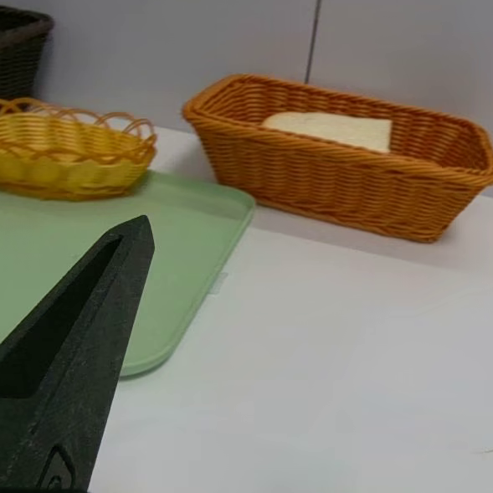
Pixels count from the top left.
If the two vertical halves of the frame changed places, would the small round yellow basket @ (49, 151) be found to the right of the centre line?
yes
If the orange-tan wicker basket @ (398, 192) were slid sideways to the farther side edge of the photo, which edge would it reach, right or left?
left
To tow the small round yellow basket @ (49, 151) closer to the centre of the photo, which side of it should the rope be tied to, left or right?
right
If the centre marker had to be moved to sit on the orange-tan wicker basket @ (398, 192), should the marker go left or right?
right
